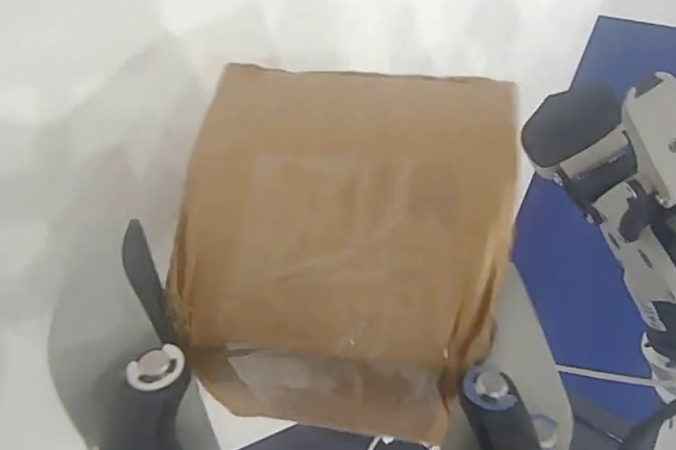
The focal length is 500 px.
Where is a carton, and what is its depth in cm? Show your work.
Position in the image: (340, 221)
Opposite edges: (177, 219), (508, 269)
Size in the image = √((508 − 177)² + (269 − 219)²) = 335 px
True size ≈ 7.2 cm
Depth = focal length × true size ÷ size in the image = 500 × 7.2 ÷ 335 = 10.7 cm
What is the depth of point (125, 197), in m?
0.166
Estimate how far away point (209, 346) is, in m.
0.099
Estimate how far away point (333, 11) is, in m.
0.204
